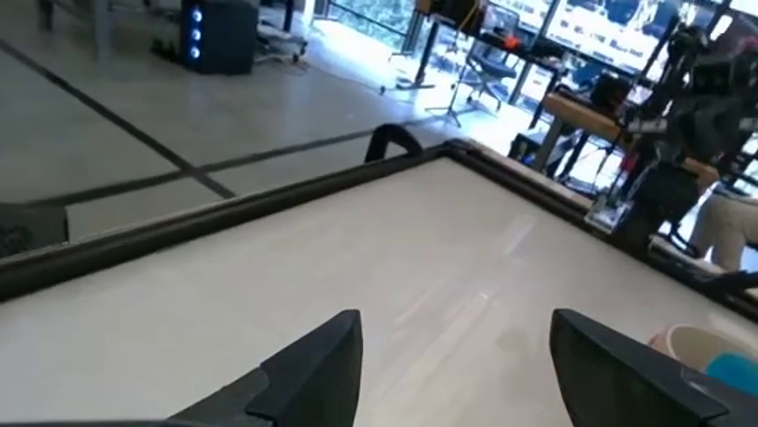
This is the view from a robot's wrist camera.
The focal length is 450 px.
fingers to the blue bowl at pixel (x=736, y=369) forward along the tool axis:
21.9 cm.
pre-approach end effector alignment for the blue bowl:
Right: 25.6 cm; down: 16.1 cm.
